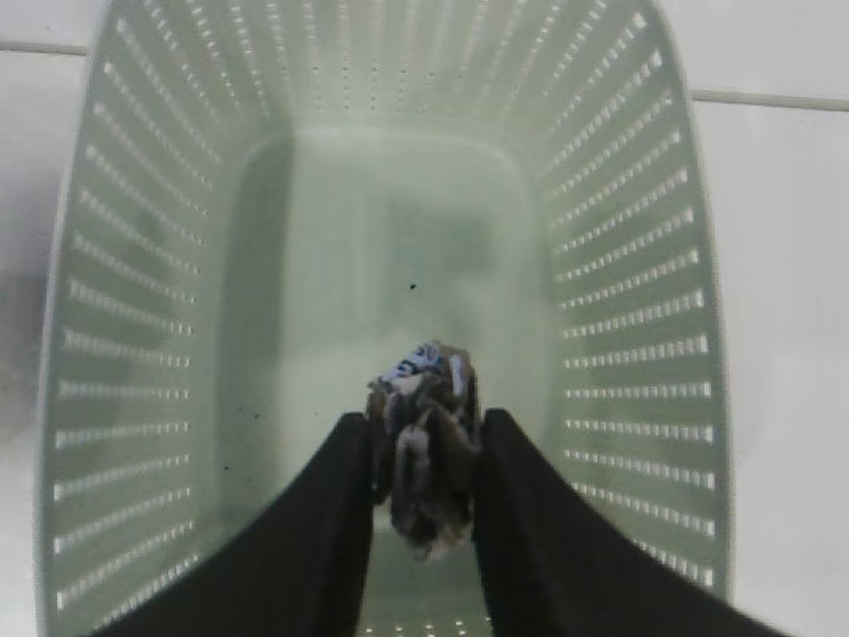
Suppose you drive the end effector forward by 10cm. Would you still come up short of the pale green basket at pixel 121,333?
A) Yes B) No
B)
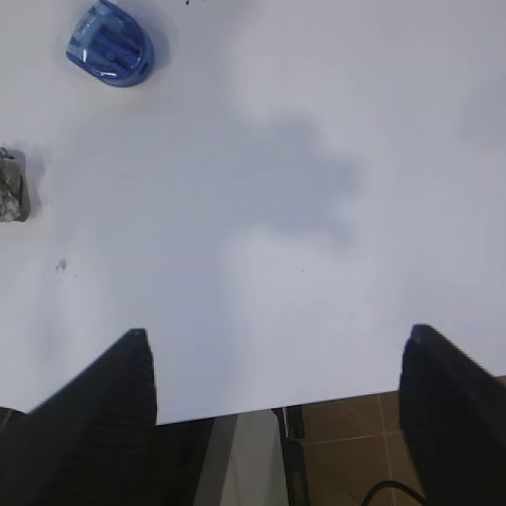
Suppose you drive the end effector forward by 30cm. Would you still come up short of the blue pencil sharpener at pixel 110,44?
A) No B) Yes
A)
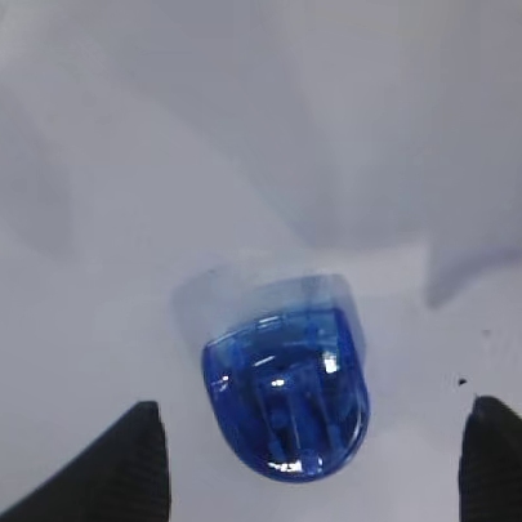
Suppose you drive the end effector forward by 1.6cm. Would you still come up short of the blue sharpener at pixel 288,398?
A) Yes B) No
A)
